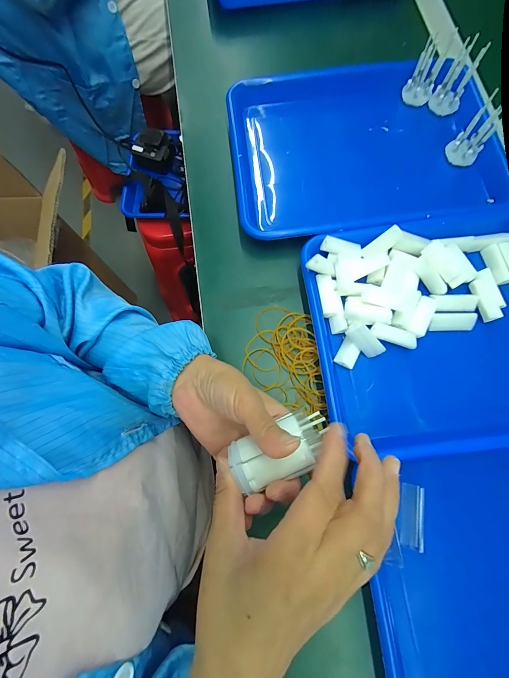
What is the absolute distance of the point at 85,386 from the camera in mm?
243

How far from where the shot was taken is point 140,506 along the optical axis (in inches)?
9.40

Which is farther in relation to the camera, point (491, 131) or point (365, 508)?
point (491, 131)

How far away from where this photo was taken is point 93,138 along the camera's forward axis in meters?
0.949

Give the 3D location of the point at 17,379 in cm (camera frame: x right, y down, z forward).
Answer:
(-15.6, 2.6, 19.8)

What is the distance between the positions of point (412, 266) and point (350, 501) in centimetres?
26.5

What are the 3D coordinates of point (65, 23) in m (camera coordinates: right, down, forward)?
(-0.419, -0.699, 0.667)

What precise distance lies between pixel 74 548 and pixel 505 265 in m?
0.472

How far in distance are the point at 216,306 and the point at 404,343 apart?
0.208 meters

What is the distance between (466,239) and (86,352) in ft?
1.427

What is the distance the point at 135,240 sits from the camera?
4.851 feet

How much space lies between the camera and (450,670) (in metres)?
0.261

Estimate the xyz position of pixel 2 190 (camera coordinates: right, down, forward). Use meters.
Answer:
(-0.534, -0.314, 0.637)

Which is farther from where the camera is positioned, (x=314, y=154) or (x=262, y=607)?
(x=314, y=154)

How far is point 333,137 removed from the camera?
41.9cm

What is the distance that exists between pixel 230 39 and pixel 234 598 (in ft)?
2.245

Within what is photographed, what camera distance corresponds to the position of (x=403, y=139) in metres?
0.413

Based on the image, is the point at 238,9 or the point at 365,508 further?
the point at 238,9

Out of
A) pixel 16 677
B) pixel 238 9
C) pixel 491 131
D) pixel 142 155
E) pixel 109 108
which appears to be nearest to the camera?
pixel 16 677

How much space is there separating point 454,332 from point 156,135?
2.360 feet

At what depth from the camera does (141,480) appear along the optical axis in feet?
0.809

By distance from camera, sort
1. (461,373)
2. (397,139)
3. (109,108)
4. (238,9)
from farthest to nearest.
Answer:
(109,108), (238,9), (397,139), (461,373)

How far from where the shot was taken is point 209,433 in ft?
0.808
